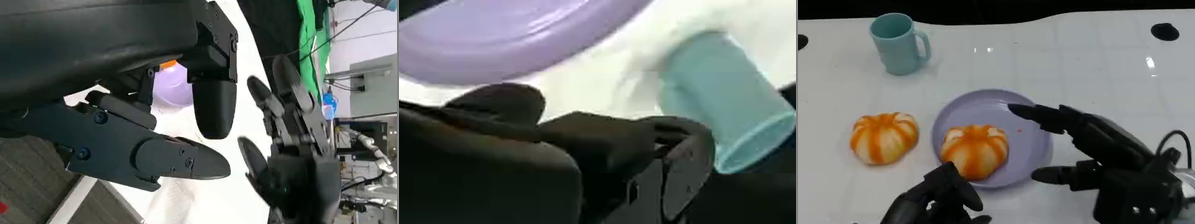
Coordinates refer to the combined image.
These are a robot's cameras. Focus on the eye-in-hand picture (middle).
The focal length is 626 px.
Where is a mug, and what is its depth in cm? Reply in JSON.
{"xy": [726, 100], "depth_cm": 49.2}
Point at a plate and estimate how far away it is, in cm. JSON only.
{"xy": [498, 38], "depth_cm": 35.6}
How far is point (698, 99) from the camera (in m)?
0.502
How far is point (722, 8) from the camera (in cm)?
50.1
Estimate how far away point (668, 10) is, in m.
0.460
